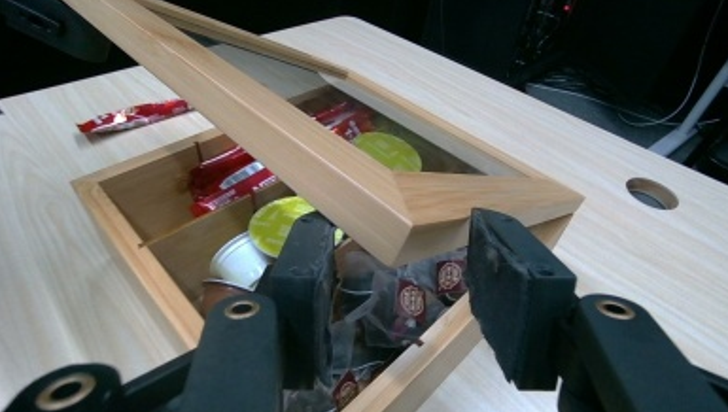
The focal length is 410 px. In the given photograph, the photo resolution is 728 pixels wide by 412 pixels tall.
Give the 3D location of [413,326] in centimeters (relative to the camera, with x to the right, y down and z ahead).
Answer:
(2.5, 6.1, 20.9)

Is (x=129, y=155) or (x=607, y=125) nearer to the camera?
(x=129, y=155)

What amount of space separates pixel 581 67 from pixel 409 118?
6.585 ft

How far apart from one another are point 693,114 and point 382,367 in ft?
6.614

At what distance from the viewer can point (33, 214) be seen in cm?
33.1

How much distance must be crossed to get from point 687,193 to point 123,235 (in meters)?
0.509

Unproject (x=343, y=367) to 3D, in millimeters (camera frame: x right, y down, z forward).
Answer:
(-11, 87, 220)

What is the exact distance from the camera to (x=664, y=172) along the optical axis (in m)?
0.448

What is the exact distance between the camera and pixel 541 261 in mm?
74

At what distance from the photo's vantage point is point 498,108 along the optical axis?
20.49 inches

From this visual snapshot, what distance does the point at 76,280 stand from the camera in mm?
288

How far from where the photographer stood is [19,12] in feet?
0.623

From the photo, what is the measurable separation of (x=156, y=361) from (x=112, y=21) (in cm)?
19.1

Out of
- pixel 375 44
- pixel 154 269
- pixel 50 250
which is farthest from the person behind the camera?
pixel 375 44

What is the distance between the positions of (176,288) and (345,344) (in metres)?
0.092

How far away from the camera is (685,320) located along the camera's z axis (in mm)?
304

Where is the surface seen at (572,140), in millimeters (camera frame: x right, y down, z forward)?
(244, -76, 480)

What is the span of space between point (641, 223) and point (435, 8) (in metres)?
1.604

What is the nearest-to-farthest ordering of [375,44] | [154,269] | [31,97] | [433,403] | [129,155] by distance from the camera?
[154,269] < [433,403] < [129,155] < [31,97] < [375,44]

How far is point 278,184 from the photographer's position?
0.271m

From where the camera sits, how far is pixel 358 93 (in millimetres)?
357

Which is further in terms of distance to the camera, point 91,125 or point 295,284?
point 91,125

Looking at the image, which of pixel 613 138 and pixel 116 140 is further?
pixel 613 138
